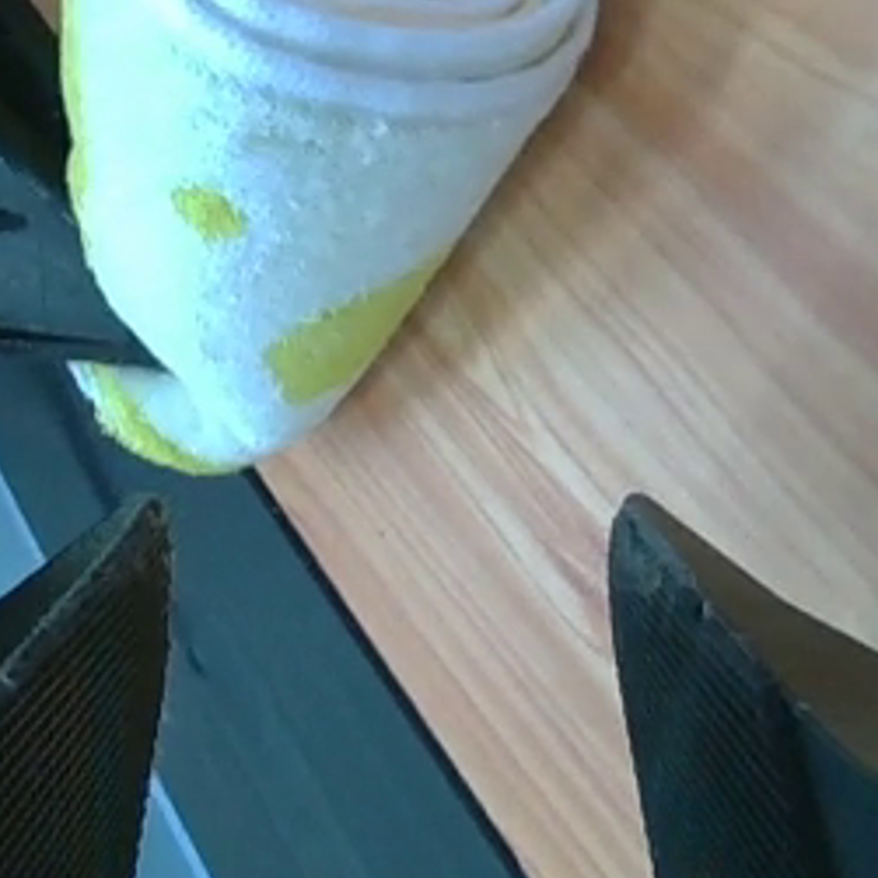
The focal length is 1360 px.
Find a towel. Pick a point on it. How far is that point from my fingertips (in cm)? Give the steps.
Where the fingertips would meet: at (391, 543), depth ≈ 14.9 cm
Towel: at (327, 5), depth ≈ 14.7 cm
Ahead = object depth - fingertip depth = 14.7 - 14.9 = -0.2 cm
Right of the fingertips ≈ -0.7 cm
Down from the fingertips ≈ -5.9 cm
Distance = sqrt(ahead^2 + right^2 + down^2) = sqrt((-0.2)^2 + (-0.7)^2 + (-5.9)^2) = 5.9 cm
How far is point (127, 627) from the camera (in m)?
0.126
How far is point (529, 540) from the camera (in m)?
0.206
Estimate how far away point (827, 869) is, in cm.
7.6
